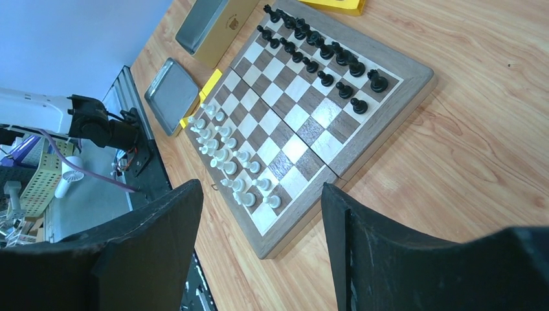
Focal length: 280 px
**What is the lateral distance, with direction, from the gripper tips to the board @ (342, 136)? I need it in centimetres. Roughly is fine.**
9 centimetres to the right

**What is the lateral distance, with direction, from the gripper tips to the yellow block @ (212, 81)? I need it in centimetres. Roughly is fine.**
10 centimetres to the left

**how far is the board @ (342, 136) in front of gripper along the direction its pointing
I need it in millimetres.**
136 millimetres

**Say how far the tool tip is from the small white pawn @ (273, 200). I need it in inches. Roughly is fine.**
8 inches

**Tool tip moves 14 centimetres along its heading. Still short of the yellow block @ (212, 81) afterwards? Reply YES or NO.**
YES

